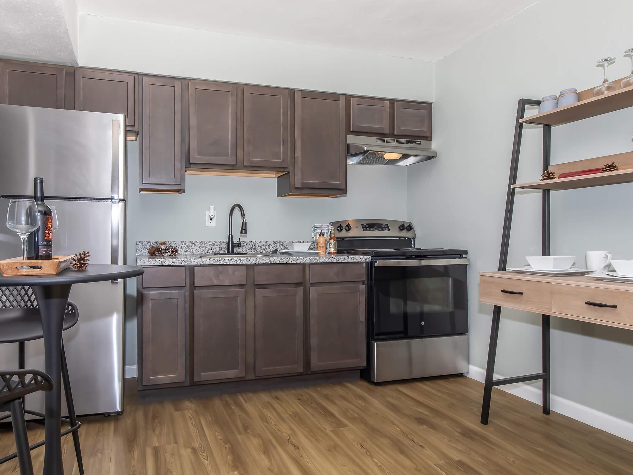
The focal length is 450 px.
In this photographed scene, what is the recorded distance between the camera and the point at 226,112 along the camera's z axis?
10.3ft

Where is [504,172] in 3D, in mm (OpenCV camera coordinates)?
(1243, -429, 3015)

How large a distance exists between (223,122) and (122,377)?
1764 millimetres

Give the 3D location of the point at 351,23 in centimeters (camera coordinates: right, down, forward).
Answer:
(24, -147, 311)

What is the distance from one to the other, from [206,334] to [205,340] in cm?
4

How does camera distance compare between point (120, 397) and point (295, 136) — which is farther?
point (295, 136)

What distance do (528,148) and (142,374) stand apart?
274cm

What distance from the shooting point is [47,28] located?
239 cm

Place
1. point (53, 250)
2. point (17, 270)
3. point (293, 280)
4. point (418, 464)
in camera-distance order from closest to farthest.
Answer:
point (17, 270) → point (418, 464) → point (53, 250) → point (293, 280)

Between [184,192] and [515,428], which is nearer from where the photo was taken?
[515,428]

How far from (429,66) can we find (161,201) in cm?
245

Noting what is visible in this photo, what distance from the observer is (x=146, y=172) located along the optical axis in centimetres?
297

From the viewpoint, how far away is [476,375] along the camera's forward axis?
129 inches

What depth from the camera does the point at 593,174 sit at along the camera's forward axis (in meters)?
2.08

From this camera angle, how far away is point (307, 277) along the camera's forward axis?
3.05m

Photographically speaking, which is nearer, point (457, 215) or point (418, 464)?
point (418, 464)

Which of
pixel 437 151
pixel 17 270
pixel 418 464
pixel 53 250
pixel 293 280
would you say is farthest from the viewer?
pixel 437 151

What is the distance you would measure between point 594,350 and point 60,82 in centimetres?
350

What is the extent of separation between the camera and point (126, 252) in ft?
9.33

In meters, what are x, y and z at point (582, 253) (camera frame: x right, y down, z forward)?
(1.45, 0.09, 2.49)

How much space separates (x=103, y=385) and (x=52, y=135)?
138cm

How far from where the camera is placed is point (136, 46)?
301 cm

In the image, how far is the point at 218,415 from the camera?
256 centimetres
